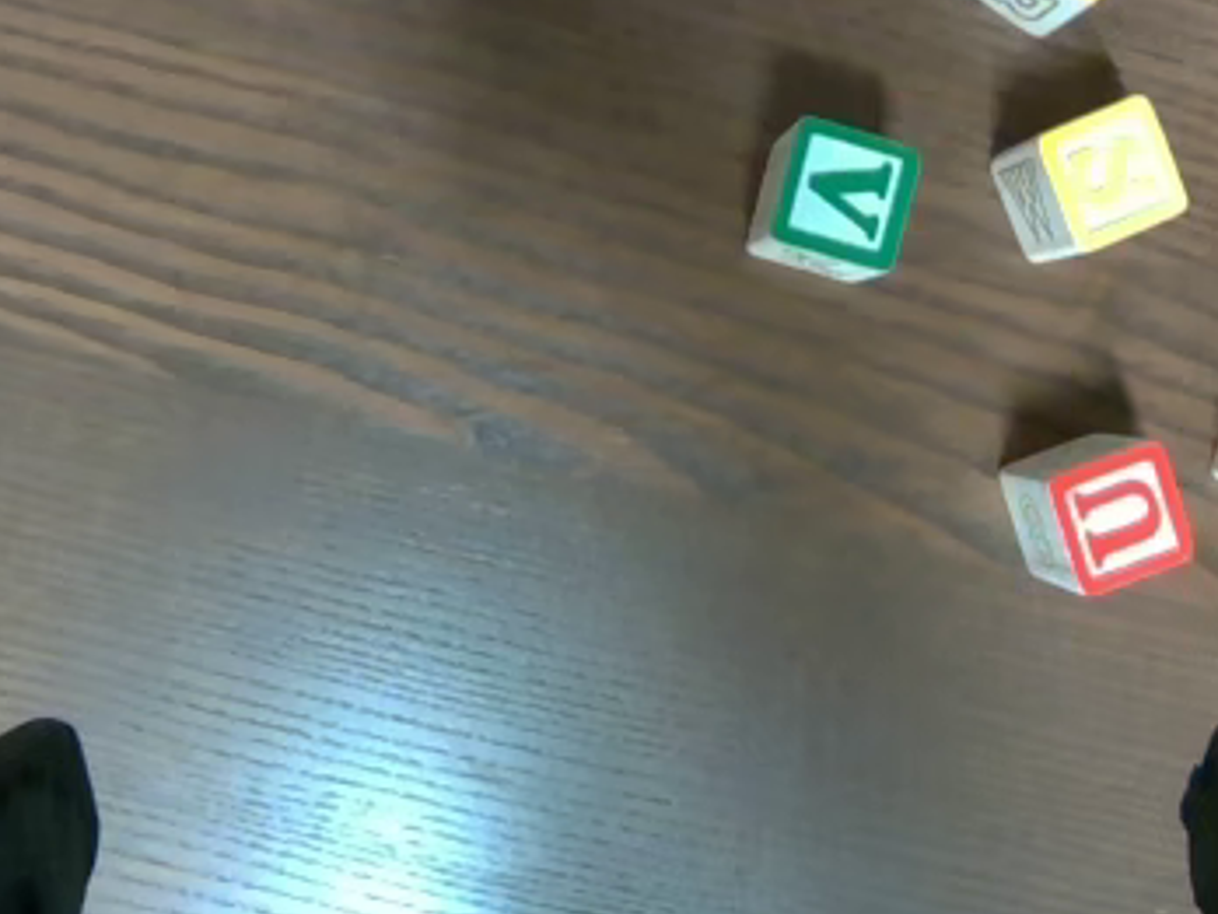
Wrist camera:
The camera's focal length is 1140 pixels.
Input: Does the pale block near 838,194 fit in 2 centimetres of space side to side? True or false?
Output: False
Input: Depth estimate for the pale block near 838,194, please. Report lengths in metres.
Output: 0.263 metres
